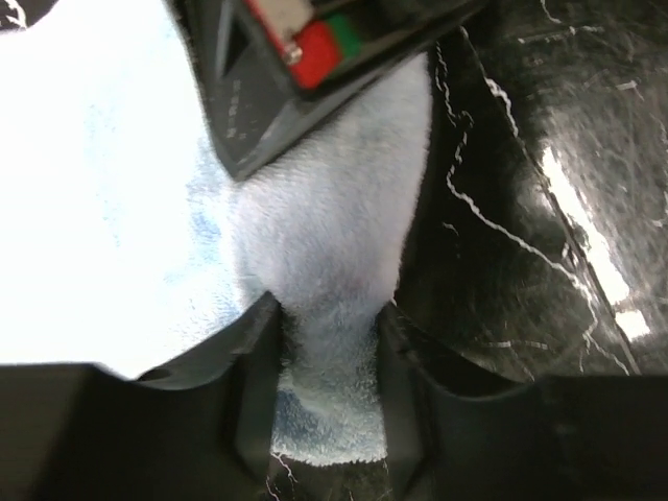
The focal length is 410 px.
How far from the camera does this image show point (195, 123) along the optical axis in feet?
0.465

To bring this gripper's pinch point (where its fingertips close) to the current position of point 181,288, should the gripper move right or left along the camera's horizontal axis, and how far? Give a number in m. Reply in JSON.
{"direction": "left", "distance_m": 0.057}

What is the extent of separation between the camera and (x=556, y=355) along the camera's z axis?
136mm

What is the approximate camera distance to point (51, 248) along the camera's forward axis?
0.172m

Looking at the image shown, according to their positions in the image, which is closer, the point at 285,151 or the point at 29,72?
the point at 285,151

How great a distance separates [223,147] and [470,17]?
0.084 m

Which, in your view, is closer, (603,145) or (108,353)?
(603,145)

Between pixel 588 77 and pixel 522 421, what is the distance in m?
0.113

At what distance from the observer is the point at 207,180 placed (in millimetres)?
141

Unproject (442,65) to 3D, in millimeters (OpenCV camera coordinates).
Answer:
(33, -59, 126)

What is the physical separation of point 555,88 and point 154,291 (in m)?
0.156

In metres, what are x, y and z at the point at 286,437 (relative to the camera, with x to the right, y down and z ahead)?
(-0.017, 0.064, 0.142)

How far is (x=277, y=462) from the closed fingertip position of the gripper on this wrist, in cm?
9.2

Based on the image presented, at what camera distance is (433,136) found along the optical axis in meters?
0.133

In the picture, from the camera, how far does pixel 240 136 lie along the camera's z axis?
0.112 meters

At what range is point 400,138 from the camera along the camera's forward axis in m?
0.120

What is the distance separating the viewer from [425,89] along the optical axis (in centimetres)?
12.6

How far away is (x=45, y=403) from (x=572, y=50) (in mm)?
141

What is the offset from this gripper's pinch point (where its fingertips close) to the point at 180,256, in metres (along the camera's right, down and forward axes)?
(-0.057, -0.019, 0.004)

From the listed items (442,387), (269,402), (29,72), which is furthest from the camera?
(29,72)

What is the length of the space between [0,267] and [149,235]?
0.086 meters

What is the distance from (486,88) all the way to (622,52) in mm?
36

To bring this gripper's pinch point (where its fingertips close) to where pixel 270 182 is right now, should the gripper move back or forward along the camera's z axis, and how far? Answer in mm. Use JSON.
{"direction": "back", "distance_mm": 25}

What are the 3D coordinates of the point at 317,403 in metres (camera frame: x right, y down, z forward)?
(-0.006, 0.050, 0.137)

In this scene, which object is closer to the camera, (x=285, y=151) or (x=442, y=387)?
(x=442, y=387)

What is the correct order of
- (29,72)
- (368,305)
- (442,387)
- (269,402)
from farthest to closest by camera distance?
(29,72) > (368,305) > (269,402) > (442,387)

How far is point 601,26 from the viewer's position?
0.365 feet
